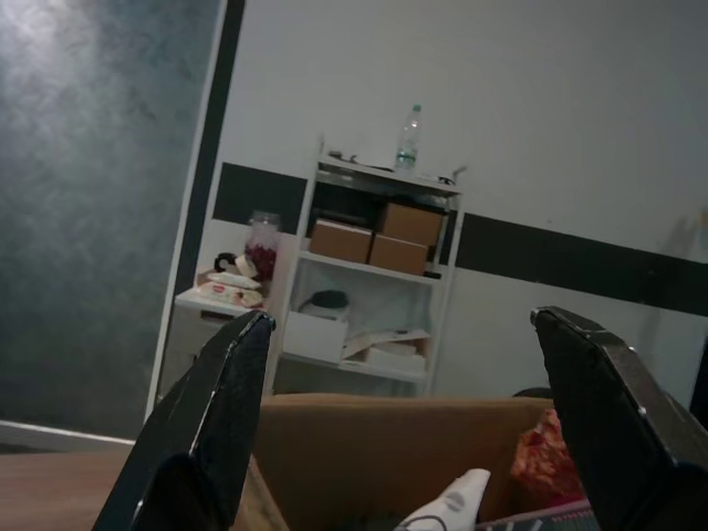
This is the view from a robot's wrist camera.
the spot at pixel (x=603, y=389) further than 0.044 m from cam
Yes.
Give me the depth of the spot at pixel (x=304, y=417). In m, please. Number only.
0.425
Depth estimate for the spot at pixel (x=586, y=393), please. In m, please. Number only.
0.084
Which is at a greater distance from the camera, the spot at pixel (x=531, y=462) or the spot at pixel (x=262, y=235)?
spot at pixel (x=262, y=235)
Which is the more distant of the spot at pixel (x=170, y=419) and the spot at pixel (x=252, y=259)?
spot at pixel (x=252, y=259)
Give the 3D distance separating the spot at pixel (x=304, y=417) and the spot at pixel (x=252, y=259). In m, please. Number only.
1.188
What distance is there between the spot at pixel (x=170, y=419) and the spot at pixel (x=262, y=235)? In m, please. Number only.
1.568
